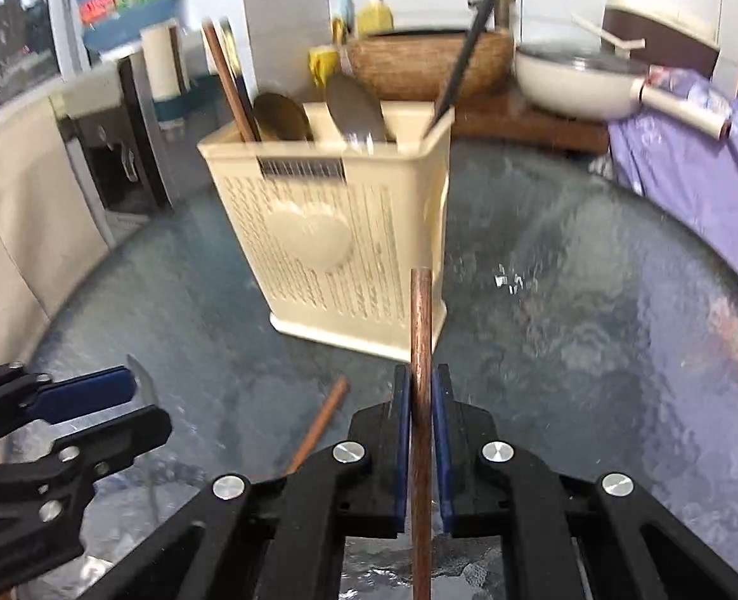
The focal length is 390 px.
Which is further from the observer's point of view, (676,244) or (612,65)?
(612,65)

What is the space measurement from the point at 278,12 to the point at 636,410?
1103 mm

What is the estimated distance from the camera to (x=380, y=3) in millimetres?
888

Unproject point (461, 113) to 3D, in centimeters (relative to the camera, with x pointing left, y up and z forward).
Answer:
(-16.8, 35.1, 66.1)

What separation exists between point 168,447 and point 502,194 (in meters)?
0.425

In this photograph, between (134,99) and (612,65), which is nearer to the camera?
(612,65)

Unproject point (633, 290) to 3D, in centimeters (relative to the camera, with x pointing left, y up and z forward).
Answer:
(-23.2, 0.6, 28.8)

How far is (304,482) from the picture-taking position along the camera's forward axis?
0.240 ft

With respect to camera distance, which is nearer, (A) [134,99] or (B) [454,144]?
(B) [454,144]

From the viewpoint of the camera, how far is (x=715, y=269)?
0.931ft

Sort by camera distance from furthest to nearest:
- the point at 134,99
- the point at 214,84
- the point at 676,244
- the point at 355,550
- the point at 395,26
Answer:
the point at 395,26 → the point at 214,84 → the point at 134,99 → the point at 676,244 → the point at 355,550

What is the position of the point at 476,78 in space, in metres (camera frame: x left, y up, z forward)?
(-0.209, 0.450, 0.679)

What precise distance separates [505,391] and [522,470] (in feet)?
0.605

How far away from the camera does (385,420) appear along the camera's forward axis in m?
0.094

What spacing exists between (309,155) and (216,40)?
0.131 m

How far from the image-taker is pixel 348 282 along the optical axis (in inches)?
9.52

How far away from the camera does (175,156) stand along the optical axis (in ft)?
2.785

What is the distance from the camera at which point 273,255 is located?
0.252 meters

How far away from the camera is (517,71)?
63.5 centimetres

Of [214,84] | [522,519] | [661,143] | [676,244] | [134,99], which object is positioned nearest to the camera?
[522,519]

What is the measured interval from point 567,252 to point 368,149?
0.840 ft

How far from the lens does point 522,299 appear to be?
0.302 metres
